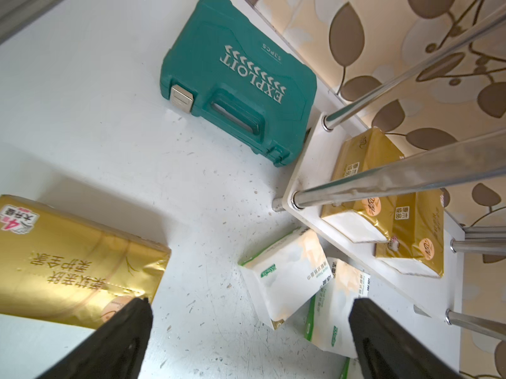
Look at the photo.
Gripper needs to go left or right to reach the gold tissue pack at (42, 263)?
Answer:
It's left for the gold tissue pack at (42, 263).
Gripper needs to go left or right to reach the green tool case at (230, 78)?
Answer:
It's left for the green tool case at (230, 78).
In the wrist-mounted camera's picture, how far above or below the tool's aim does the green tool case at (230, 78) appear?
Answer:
Just 0.084 m up.
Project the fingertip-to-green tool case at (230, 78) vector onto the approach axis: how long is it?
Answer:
Looks like 0.302 m.
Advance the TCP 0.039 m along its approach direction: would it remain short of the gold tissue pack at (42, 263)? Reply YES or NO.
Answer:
YES
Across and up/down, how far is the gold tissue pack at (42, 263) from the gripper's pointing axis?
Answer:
Go 0.182 m left and 0.050 m down.
